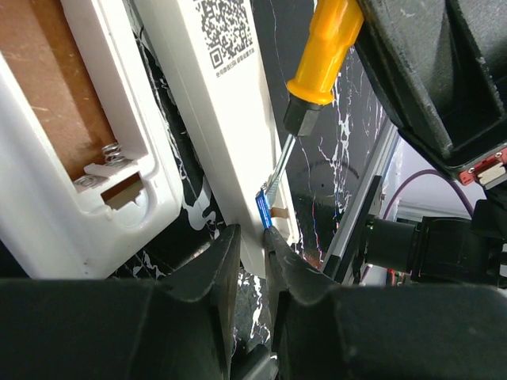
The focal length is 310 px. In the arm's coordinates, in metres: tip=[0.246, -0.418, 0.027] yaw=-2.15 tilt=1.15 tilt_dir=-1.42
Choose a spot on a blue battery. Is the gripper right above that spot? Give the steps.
Blue battery: at (262, 210)
Going straight down, the gripper lands at: (250, 232)
Gap right in the picture ≈ -0.004 m
Gap up in the picture ≈ 0.013 m
Picture right, in the arm's axes = (cos(yaw), sin(yaw)) = (cos(-2.15), sin(-2.15)) = (-0.547, -0.837)
Picture up, in the arm's axes = (-sin(yaw), cos(yaw)) = (0.837, -0.547)
Move = gap right × picture right + gap up × picture up = -0.004 × (-0.547, -0.837) + 0.013 × (0.837, -0.547) = (0.013, -0.004) m
Goal = tip + move = (0.246, -0.418) + (0.013, -0.004) = (0.259, -0.422) m
Distance to move = √(0.013² + (-0.004)²) = 0.014 m
Lined up (within 0.02 m)? 0.014 < 0.02, so yes
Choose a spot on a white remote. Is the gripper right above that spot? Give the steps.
White remote: at (214, 96)
Going straight down, the gripper lands at: (250, 232)
Gap right in the picture ≈ -0.037 m
Gap up in the picture ≈ 0.061 m
Picture right, in the arm's axes = (cos(yaw), sin(yaw)) = (cos(-2.15), sin(-2.15)) = (-0.547, -0.837)
Picture up, in the arm's axes = (-sin(yaw), cos(yaw)) = (0.837, -0.547)
Move = gap right × picture right + gap up × picture up = -0.037 × (-0.547, -0.837) + 0.061 × (0.837, -0.547) = (0.071, -0.002) m
Goal = tip + move = (0.246, -0.418) + (0.071, -0.002) = (0.317, -0.420) m
Distance to move = √(0.071² + (-0.002)²) = 0.071 m
Lined up (within 0.02 m)? 0.071 ≥ 0.02, so no
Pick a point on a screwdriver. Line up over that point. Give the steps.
Screwdriver: at (324, 47)
Going straight down, the gripper lands at: (250, 232)
Gap right in the picture ≈ -0.010 m (measured in the arm's xy plane; from this camera angle, the point appears right of the landing spot)
Gap up in the picture ≈ 0.078 m
Picture right, in the arm's axes = (cos(yaw), sin(yaw)) = (cos(-2.15), sin(-2.15)) = (-0.547, -0.837)
Picture up, in the arm's axes = (-sin(yaw), cos(yaw)) = (0.837, -0.547)
Move = gap right × picture right + gap up × picture up = -0.010 × (-0.547, -0.837) + 0.078 × (0.837, -0.547) = (0.071, -0.034) m
Goal = tip + move = (0.246, -0.418) + (0.071, -0.034) = (0.317, -0.452) m
Distance to move = √(0.071² + (-0.034)²) = 0.079 m
Lined up before the move (within 0.02 m)? 0.079 ≥ 0.02, so no
